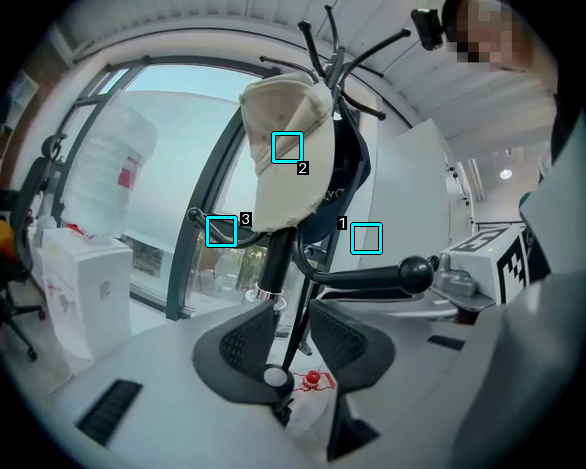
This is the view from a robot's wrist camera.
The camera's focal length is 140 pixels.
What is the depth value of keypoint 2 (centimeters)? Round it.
The camera is 13 centimetres from keypoint 2.
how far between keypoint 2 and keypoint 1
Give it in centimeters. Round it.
~71 centimetres
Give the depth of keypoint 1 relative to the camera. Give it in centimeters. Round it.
The camera is 70 centimetres from keypoint 1.
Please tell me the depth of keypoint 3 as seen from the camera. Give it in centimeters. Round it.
That's 75 centimetres.
